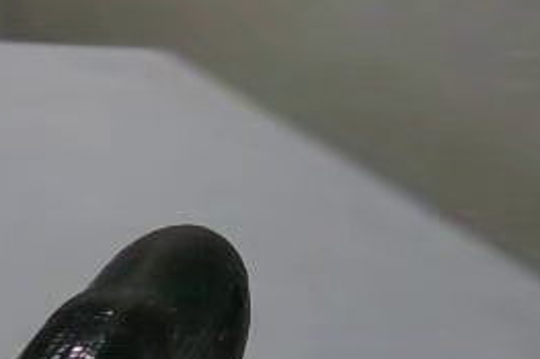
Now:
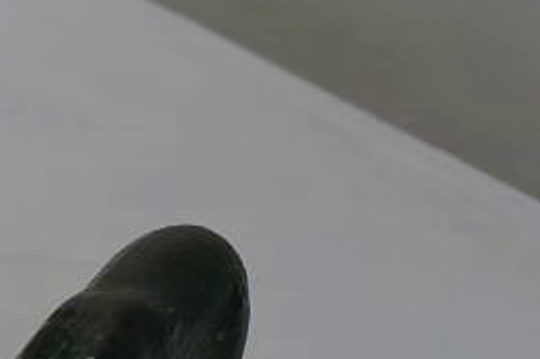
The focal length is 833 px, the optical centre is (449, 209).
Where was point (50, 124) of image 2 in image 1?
hidden
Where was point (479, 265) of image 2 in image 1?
out of view
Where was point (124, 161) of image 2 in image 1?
[282, 357]
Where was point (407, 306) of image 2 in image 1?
out of view
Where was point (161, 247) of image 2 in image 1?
on the gripper
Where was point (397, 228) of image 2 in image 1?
out of view
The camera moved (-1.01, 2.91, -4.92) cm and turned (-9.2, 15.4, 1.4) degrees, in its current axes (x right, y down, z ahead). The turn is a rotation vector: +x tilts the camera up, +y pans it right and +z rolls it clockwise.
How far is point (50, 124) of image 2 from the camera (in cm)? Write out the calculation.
In image 1: hidden, so can't triangulate
Depth ≈ 34.7 cm
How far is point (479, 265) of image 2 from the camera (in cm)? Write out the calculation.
In image 1: out of view, so can't triangulate
Depth ≈ 33.7 cm
